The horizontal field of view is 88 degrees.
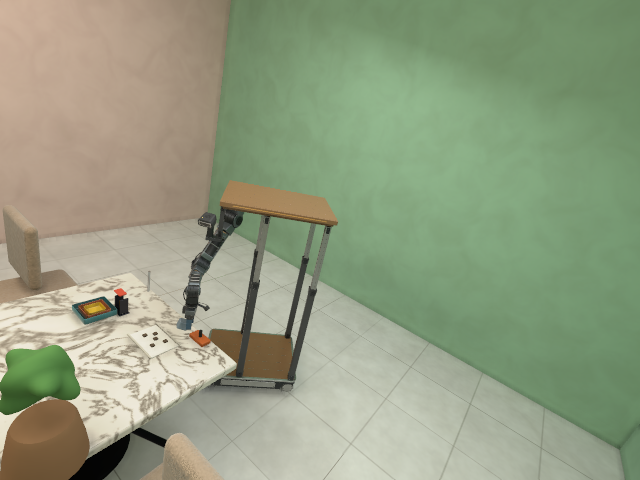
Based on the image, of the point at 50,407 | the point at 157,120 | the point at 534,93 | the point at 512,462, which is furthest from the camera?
the point at 157,120

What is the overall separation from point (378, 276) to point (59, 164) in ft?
13.167

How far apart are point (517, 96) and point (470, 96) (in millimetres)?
401

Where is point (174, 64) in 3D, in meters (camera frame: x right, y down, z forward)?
(-1.963, -2.368, 4.498)

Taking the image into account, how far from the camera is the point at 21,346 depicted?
168.9 cm

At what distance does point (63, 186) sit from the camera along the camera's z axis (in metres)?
4.027

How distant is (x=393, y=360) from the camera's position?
11.239ft

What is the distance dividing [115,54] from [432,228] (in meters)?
4.190

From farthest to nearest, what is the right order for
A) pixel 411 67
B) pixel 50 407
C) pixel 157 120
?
pixel 157 120 → pixel 411 67 → pixel 50 407

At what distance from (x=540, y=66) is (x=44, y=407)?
155.24 inches

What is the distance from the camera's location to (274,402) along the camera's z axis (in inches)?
103.13

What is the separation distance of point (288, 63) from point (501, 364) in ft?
14.337

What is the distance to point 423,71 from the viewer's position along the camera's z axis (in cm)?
342.0

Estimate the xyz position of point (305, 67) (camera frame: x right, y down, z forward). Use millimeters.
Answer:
(-184, -2190, 4233)

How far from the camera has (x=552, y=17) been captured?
9.069 ft

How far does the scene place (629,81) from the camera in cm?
256.4

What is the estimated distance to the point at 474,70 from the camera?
3154mm

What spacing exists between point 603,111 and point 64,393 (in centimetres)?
384.2

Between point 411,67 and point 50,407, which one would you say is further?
point 411,67

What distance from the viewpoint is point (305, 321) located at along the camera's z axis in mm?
2476

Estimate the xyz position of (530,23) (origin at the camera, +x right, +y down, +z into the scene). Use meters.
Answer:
(1.802, -1.853, 2.854)

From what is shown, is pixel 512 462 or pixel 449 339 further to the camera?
pixel 449 339

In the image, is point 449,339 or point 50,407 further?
point 449,339
